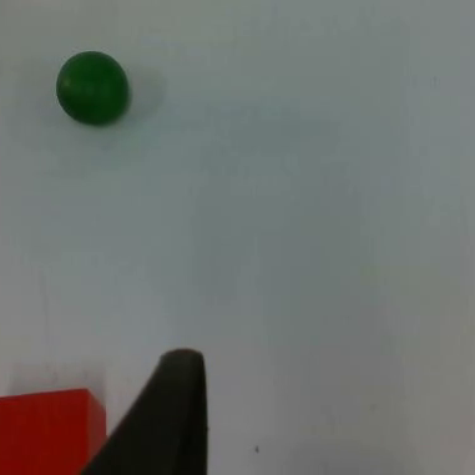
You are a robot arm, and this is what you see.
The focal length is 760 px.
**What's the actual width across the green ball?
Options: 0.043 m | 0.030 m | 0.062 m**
0.043 m

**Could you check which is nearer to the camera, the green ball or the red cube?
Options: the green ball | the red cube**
the red cube

